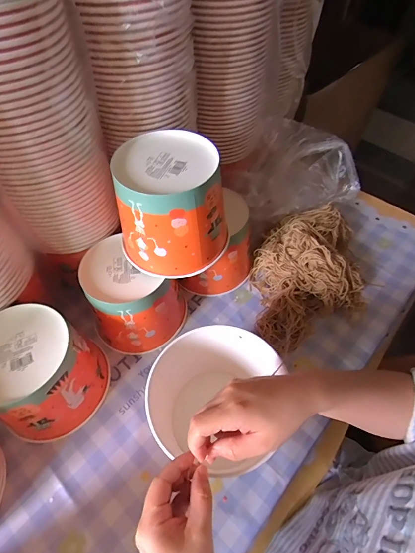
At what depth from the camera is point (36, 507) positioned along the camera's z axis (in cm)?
41.1

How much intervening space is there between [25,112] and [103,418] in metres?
0.41

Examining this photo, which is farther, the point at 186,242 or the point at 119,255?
the point at 119,255

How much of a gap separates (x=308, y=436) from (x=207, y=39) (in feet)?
1.90

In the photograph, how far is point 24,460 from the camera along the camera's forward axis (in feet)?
1.45

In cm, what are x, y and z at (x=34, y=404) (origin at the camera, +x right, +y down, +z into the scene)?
(-20.5, 15.2, 37.8)

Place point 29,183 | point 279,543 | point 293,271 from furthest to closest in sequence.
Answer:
point 293,271
point 279,543
point 29,183

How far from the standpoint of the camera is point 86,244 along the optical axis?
480 millimetres

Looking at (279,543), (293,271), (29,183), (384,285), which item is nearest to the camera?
(29,183)

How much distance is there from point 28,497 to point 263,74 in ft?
2.38

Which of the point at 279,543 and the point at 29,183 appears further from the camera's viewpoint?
the point at 279,543

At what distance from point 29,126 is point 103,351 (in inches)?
13.60

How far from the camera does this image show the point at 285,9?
1.798ft

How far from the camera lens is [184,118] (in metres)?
0.46

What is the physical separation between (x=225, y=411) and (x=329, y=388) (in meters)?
0.11

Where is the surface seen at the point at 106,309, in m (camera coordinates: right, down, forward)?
(-0.141, 0.046, 0.444)

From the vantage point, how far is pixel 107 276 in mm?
468

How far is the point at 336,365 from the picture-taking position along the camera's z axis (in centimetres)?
52.8

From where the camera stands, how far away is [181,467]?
0.981ft

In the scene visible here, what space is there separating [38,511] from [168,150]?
49.2 cm

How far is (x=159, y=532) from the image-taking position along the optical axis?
256mm

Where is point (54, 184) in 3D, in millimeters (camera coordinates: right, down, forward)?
(-185, -111, 385)

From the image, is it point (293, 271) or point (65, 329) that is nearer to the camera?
point (65, 329)
